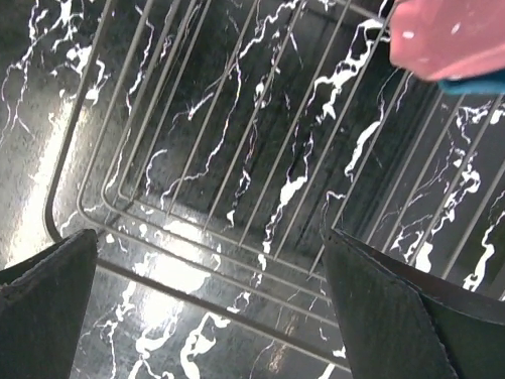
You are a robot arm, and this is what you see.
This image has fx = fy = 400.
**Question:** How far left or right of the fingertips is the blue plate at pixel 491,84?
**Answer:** right: 14.1 cm

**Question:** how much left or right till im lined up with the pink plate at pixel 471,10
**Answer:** right: 14.5 cm

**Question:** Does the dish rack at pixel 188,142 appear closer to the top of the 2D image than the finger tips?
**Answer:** yes

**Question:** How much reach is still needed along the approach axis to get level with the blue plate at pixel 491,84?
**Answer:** 8.3 cm

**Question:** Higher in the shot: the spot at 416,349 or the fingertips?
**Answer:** the fingertips

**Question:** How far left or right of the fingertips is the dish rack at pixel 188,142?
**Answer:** left: 1.7 cm

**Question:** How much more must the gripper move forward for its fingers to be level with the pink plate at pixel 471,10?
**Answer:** 13.1 cm

